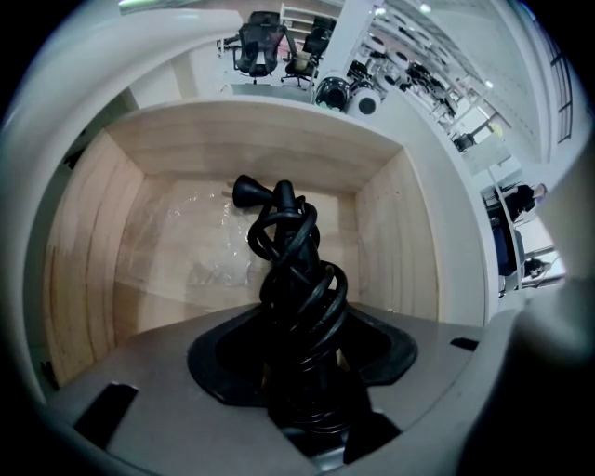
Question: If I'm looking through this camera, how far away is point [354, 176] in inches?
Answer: 4.8

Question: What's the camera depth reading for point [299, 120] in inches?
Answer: 3.0

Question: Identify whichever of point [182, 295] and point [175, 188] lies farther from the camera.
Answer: point [175, 188]

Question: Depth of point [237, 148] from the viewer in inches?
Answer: 3.8

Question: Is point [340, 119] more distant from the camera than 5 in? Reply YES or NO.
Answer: NO.

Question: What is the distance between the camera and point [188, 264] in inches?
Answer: 3.8

